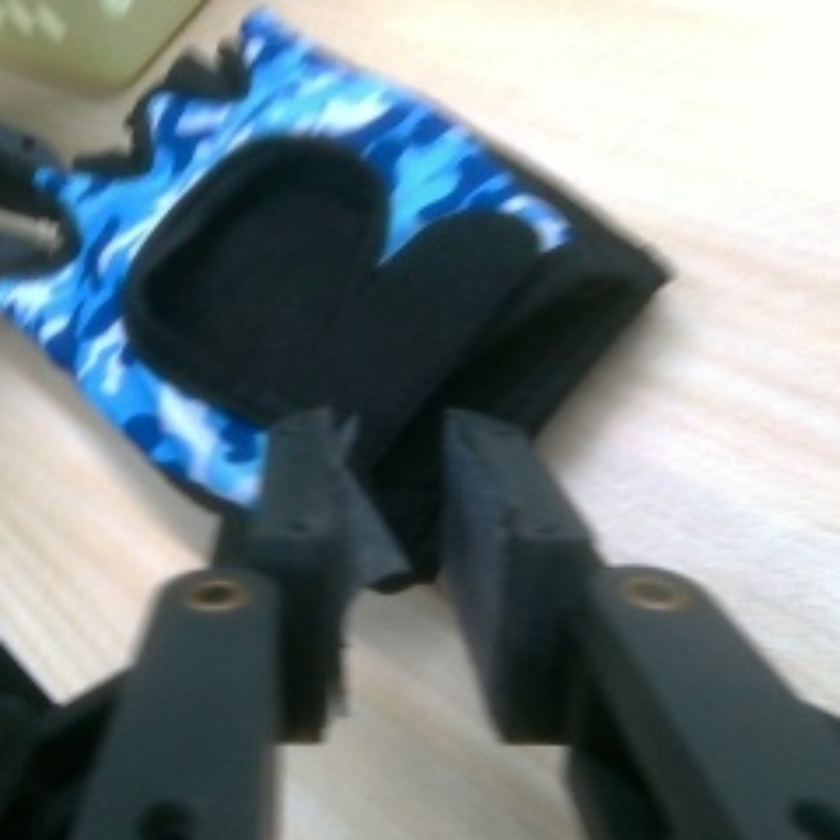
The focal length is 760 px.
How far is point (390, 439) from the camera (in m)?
0.099
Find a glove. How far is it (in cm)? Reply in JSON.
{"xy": [330, 260], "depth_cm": 12.4}
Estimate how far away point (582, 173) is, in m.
0.153
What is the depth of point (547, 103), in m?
0.164
